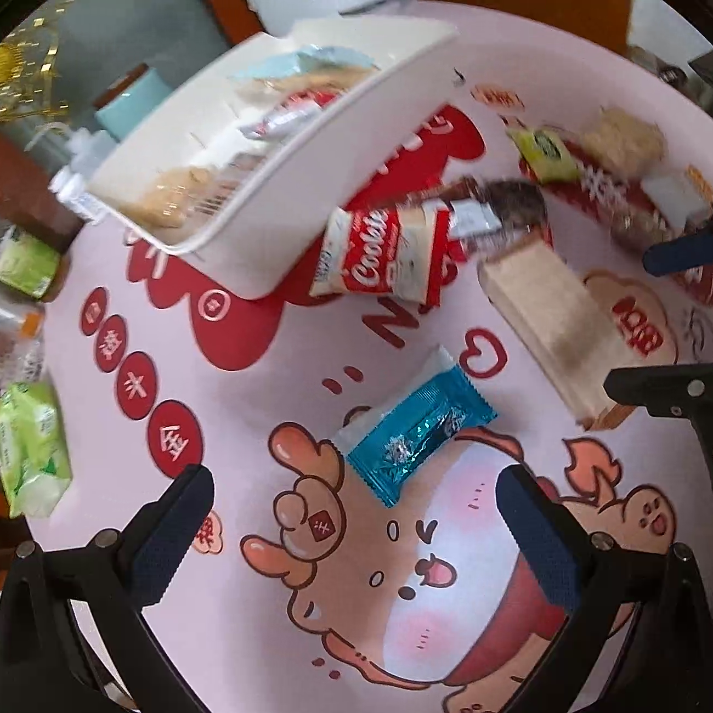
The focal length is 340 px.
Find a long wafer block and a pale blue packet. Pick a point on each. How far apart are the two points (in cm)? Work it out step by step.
Long wafer block: pixel (573, 340), depth ≈ 16.3 cm
Pale blue packet: pixel (394, 436), depth ≈ 17.1 cm
Difference in the image plane ≈ 11.7 cm
Depth difference = 17.1 - 16.3 = 0.8 cm
Straight-line distance = √(difference in the image plane² + depth difference²) = √(11.7² + 0.8²) = 11.7 cm
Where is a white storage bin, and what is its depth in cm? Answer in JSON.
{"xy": [281, 209], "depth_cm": 18.0}
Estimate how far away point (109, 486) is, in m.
0.23
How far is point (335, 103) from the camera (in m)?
0.15
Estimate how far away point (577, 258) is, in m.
0.19
